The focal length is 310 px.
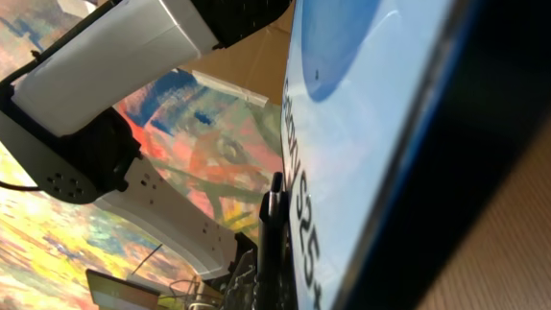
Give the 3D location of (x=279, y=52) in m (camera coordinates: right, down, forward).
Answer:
(0.011, -0.267, 0.815)

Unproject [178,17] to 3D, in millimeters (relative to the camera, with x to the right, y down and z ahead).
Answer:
(-61, -86, 193)

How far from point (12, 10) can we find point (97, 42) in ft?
2.98

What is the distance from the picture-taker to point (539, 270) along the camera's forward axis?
21.5 centimetres

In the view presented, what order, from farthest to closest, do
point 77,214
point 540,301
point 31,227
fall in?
point 31,227 → point 77,214 → point 540,301

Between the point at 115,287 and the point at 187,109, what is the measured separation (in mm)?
1087

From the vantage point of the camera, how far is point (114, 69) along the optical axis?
22.4 centimetres

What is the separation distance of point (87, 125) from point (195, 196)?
0.99 metres

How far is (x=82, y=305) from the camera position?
81.71 inches

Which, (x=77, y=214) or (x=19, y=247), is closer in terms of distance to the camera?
(x=77, y=214)

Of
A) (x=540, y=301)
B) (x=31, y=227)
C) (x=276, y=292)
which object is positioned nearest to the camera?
(x=276, y=292)

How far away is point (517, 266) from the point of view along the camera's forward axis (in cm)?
22.8

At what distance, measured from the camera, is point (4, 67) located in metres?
0.93

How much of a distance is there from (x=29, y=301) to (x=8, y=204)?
119.0 centimetres

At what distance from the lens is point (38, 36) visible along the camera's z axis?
0.86 metres

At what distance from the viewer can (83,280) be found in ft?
6.00

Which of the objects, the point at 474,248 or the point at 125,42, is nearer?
the point at 125,42

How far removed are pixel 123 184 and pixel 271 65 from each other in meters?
0.61

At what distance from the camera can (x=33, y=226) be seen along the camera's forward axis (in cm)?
149.6

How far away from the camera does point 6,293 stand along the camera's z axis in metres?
2.04

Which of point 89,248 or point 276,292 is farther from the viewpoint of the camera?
point 89,248

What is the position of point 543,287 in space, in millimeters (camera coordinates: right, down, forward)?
(176, 87, 210)

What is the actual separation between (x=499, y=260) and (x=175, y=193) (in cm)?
32.2
